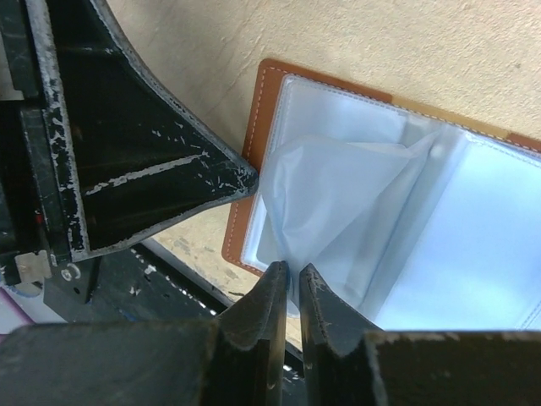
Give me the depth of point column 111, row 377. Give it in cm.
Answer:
Approximately 3.1 centimetres.
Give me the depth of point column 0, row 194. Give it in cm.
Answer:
Approximately 9.3 centimetres.
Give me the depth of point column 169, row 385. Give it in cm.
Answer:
Approximately 3.0 centimetres.
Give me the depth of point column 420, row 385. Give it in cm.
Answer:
Approximately 2.9 centimetres.
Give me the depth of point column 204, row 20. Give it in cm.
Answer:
Approximately 16.4 centimetres.
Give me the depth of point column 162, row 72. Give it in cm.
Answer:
Approximately 18.6 centimetres.
